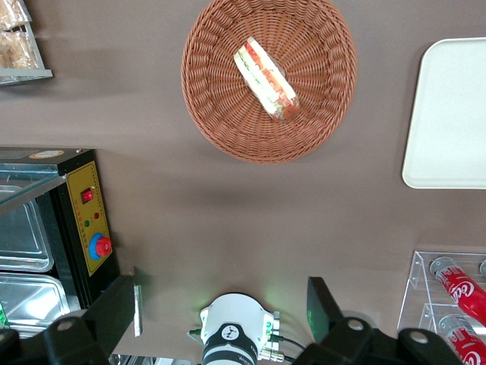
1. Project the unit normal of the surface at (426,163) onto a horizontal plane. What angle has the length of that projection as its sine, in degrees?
1
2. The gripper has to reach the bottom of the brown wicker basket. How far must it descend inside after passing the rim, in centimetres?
4.7
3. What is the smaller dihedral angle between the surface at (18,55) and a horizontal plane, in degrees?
3
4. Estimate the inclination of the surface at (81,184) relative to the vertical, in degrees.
1
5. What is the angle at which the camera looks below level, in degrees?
68
